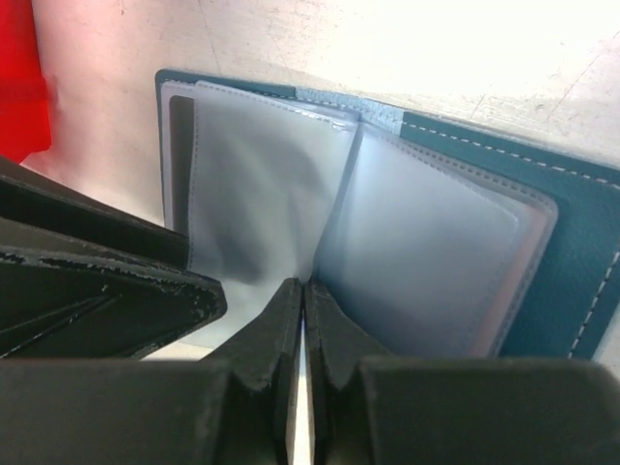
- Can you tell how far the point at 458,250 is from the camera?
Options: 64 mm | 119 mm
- 119 mm
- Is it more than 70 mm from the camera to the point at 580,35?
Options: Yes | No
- Yes
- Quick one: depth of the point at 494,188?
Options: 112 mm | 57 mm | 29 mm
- 112 mm
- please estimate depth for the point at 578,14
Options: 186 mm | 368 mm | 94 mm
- 94 mm
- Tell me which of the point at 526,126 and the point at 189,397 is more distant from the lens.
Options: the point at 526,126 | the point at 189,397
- the point at 526,126
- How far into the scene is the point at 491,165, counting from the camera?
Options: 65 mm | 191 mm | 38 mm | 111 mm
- 111 mm
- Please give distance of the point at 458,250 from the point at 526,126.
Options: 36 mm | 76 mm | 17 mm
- 36 mm
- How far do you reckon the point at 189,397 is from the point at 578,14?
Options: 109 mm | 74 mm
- 109 mm
